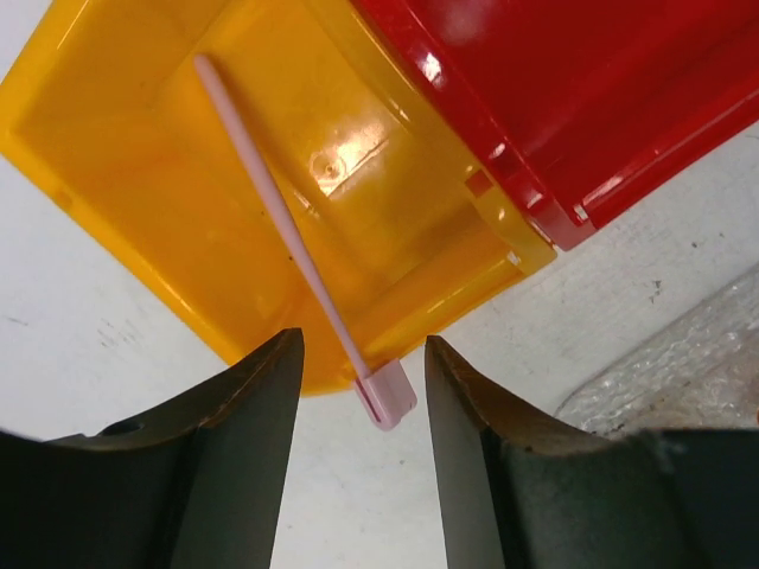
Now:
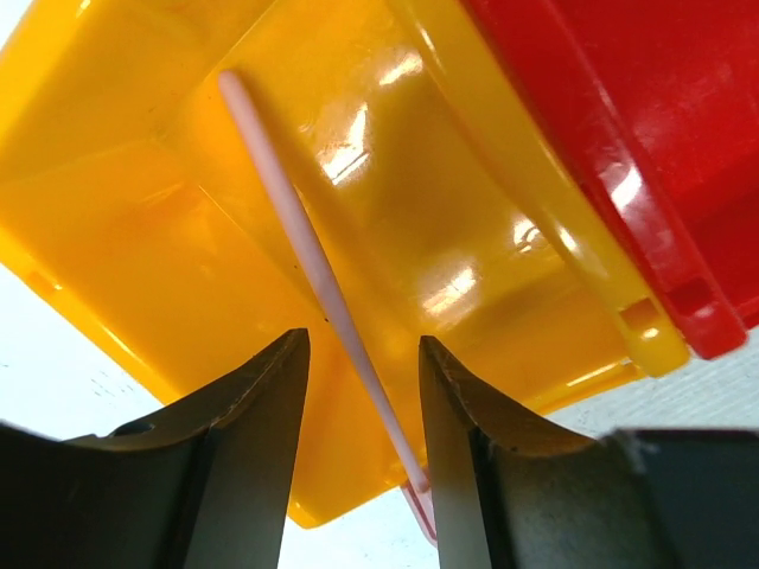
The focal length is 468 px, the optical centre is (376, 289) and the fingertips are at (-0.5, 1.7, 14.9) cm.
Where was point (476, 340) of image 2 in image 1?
[408, 268]
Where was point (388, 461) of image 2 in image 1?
[340, 363]
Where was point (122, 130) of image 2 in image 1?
[121, 95]
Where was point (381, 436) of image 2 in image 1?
[336, 346]
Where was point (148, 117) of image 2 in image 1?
[141, 88]
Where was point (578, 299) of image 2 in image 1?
[481, 226]
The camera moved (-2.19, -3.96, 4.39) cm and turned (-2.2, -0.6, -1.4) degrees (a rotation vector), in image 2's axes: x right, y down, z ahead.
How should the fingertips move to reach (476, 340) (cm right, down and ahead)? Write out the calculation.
In image 1: (408, 268)
Lens distortion: small
Without the rotation = (408, 268) rotated by (2.2, 0.6, 1.4) degrees = (414, 251)
Disparity in y = 251 − 340 = -89 px
Pixels from centre = 251 − 289 = -38 px
Depth = (focal length × move down − pixels from centre × move ahead) / disparity = (468 × (-3.96) − (-38) × 4.39) / (-89) = (-1853.28 − (-166.82)) / (-89) = -1686.46 / (-89) = 18.9 cm
Right of the camera = (x − centre x) × depth / focal length = (476 − 376) × 18.9 / 468 = 4.0 cm
Down from the camera = (y − centre y) × depth / focal length = (340 − 289) × 18.9 / 468 = 2.1 cm
From the fingertips = (right, down, depth) − fingertips = (4.0, 2.1, 18.9) − (-0.5, 1.7, 14.9) = (4.5, 0.4, 4.0) cm
Between the fingers? no
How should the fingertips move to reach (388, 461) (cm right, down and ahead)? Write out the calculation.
In image 1: (340, 363)
Lens distortion: small
Without the rotation = (340, 363) rotated by (2.2, 0.6, 1.4) degrees = (344, 344)
Disparity in y = 344 − 461 = -117 px
Pixels from centre = 344 − 289 = 55 px
Depth = (focal length × move down − pixels from centre × move ahead) / disparity = (468 × (-3.96) − 55 × 4.39) / (-117) = (-1853.28 − 241.45) / (-117) = -2094.73 / (-117) = 17.9 cm
Right of the camera = (x − centre x) × depth / focal length = (388 − 376) × 17.9 / 468 = 0.5 cm
Down from the camera = (y − centre y) × depth / focal length = (461 − 289) × 17.9 / 468 = 6.6 cm
From the fingertips = (right, down, depth) − fingertips = (0.5, 6.6, 17.9) − (-0.5, 1.7, 14.9) = (1.0, 4.9, 3.0) cm
Between the fingers? no
